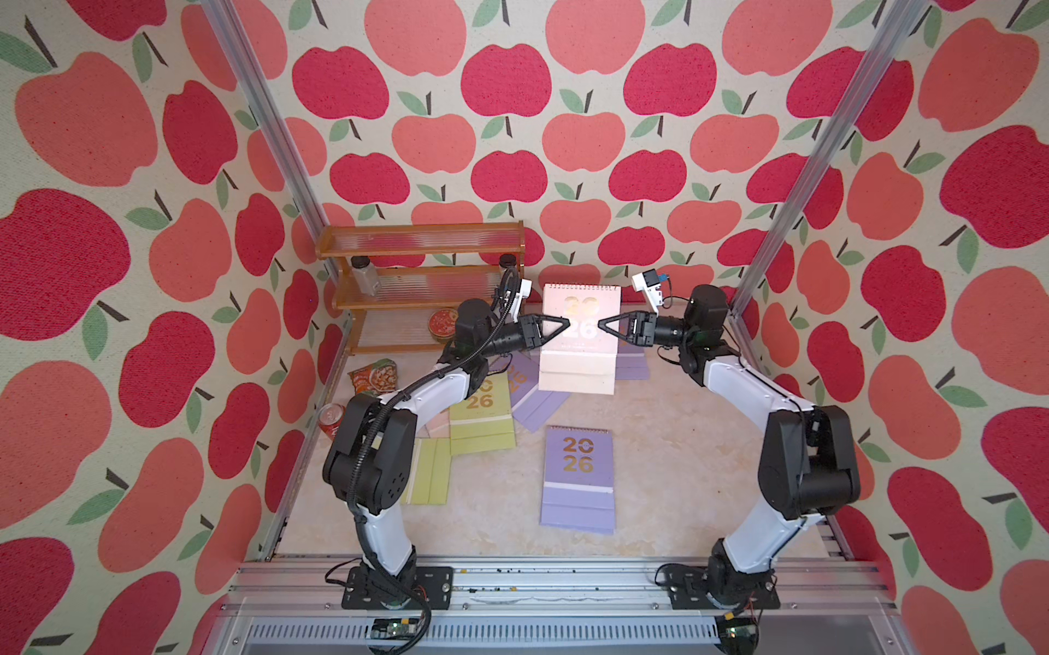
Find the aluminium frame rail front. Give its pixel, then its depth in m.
(599, 608), 0.744 m
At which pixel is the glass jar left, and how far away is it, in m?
(365, 272), 0.984 m
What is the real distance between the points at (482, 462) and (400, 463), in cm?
43.6
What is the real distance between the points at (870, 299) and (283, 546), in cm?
126.9
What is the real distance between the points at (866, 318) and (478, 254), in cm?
89.8
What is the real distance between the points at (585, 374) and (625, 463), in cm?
26.9
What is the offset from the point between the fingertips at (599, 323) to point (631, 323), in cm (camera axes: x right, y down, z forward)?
5.8, 0.0, -2.5
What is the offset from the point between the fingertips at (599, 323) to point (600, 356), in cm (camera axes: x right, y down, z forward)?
0.2, 6.4, -0.3
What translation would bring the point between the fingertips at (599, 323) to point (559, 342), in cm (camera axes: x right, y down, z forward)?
-7.9, 3.7, -0.5
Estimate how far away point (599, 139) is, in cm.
90.9
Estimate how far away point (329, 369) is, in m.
1.14
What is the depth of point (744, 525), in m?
0.62
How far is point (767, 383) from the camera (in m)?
0.58
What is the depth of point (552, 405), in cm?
101.0
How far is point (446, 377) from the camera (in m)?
0.64
